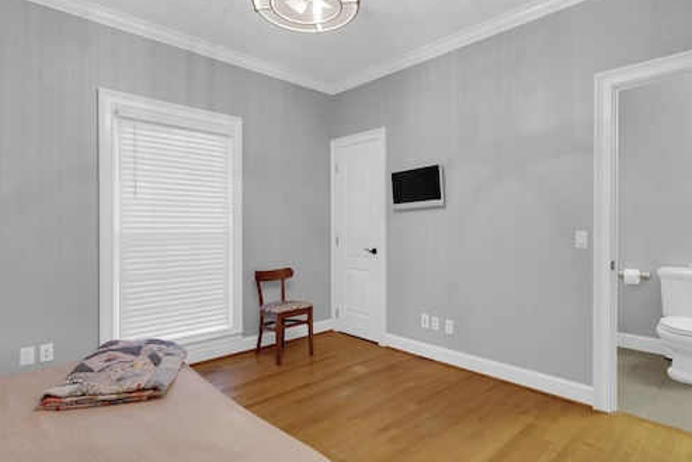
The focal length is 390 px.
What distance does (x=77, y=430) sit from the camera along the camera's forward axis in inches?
54.1

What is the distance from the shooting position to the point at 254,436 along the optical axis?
4.33ft

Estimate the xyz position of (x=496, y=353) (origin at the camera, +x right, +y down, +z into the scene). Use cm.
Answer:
(122, 99, 310)

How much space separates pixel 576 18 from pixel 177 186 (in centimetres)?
338

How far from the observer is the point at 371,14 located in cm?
301

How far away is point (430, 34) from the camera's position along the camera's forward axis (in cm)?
331

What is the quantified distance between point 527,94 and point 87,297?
3.68 metres

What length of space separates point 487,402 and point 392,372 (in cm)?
83

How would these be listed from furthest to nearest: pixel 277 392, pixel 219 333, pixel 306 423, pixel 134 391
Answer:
pixel 219 333 → pixel 277 392 → pixel 306 423 → pixel 134 391

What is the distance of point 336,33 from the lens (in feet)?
10.8

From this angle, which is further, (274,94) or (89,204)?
(274,94)

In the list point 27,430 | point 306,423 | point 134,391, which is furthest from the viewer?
point 306,423

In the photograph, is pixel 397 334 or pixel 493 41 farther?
pixel 397 334

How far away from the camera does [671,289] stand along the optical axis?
333 cm

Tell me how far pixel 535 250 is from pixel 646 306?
1.84m

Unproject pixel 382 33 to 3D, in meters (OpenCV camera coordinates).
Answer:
(0.32, -1.68, 3.30)

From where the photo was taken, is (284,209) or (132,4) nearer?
(132,4)

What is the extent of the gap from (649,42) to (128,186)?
3.84 meters

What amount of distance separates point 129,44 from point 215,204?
1449 millimetres

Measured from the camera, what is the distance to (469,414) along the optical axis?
2.50 metres

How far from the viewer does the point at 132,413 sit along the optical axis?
150cm

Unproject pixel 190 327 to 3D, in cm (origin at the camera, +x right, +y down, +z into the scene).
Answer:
(-140, 88, 355)

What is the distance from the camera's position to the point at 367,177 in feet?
13.7
